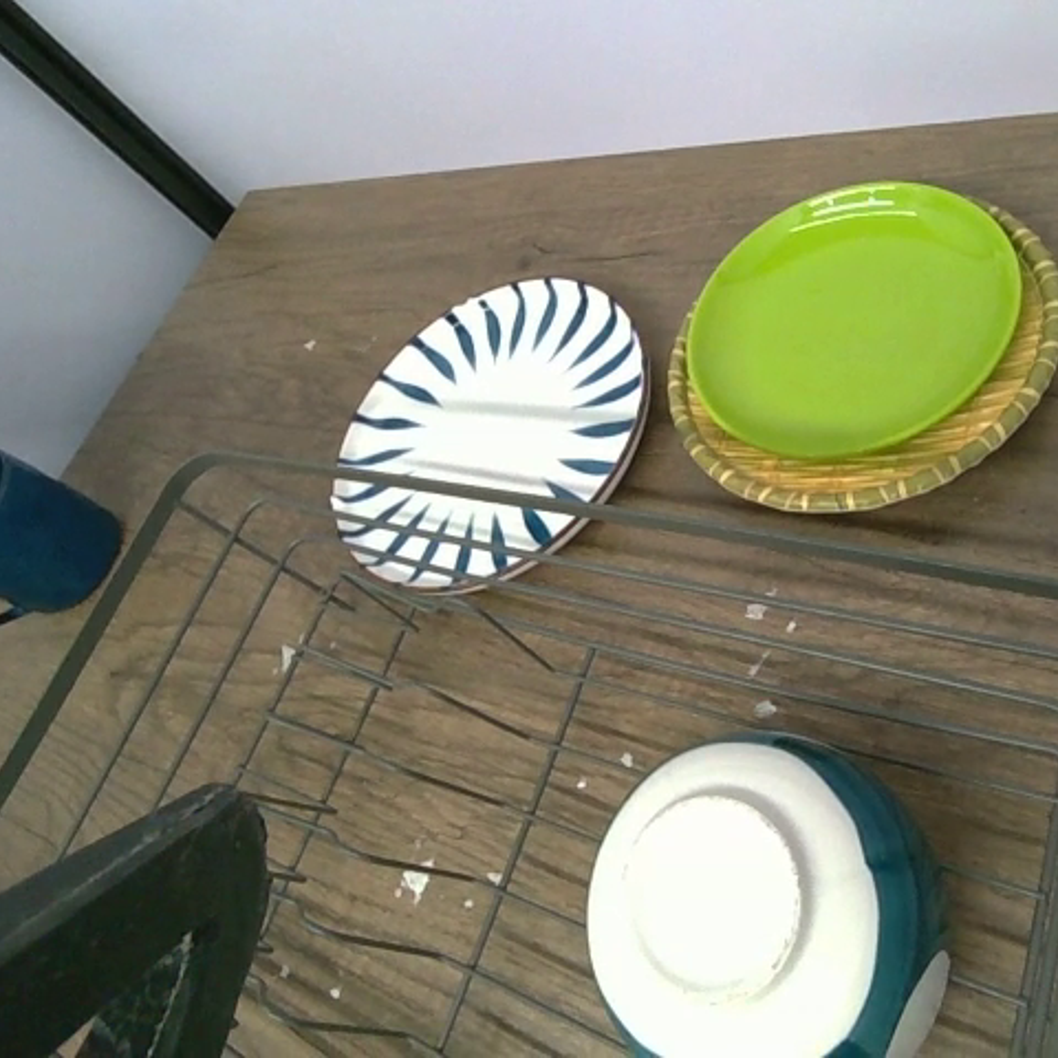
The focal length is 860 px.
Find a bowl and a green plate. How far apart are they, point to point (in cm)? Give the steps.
Bowl: pixel (768, 904), depth ≈ 23.3 cm
Green plate: pixel (860, 314), depth ≈ 39.8 cm
Gap in the image plane ≈ 21.2 cm
Depth gap = 39.8 − 23.3 = 16.5 cm
Straight-line distance = √(gap in the image plane² + depth gap²) = √(21.2² + 16.5²) = 26.9 cm
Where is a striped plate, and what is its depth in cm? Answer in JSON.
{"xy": [516, 395], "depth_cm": 49.0}
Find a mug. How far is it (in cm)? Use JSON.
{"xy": [36, 545], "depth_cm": 54.7}
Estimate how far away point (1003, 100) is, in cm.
43.5
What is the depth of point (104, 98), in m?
0.705
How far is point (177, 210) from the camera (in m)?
0.788
